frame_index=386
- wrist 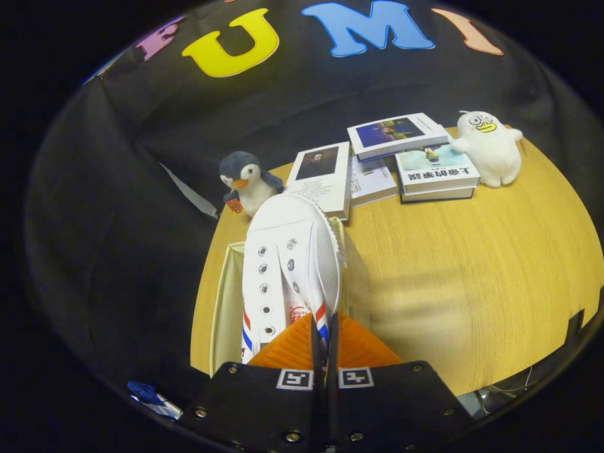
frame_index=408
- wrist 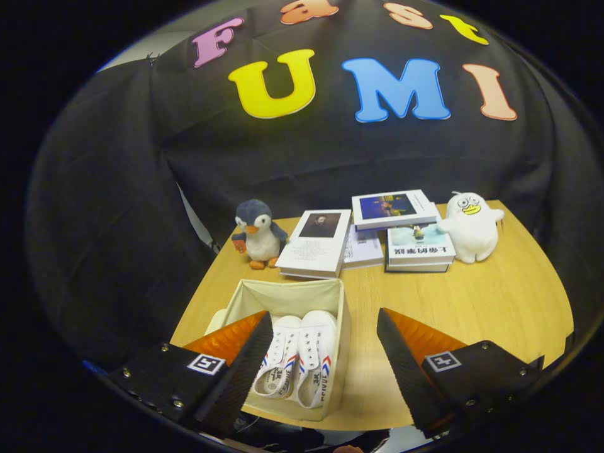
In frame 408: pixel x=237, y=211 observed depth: 57 cm.
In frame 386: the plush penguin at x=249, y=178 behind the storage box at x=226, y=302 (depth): 19 cm.
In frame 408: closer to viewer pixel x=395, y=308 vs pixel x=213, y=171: Pixel x=395, y=308.
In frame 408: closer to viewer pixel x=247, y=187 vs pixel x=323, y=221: Pixel x=323, y=221.
